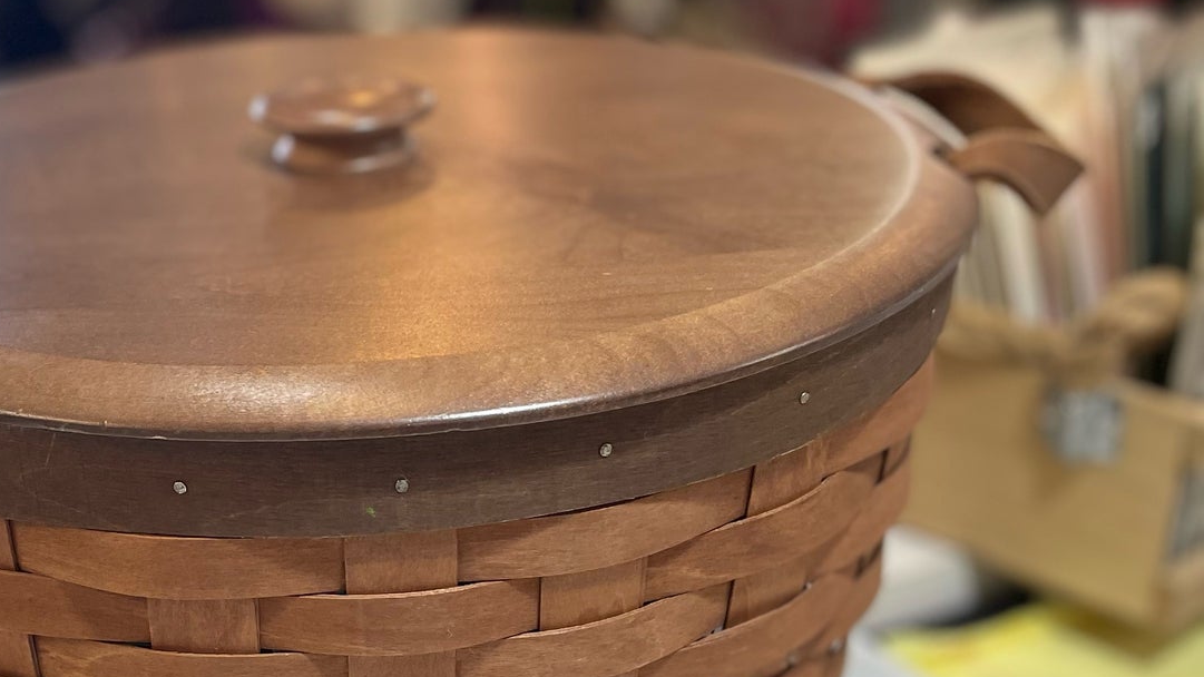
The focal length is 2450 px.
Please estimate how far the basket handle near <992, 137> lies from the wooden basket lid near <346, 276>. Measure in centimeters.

21.8 centimetres

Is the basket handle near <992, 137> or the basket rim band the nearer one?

the basket rim band

